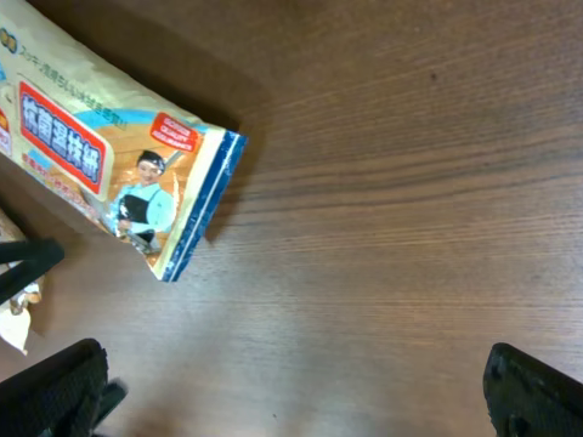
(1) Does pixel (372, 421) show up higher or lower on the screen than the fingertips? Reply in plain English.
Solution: Pixel (372, 421) is lower in the image.
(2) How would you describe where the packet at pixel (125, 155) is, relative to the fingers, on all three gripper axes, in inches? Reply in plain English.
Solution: Head 4 inches to the left, 0 inches up and 7 inches forward.
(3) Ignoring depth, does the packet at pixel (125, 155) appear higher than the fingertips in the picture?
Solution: Yes.
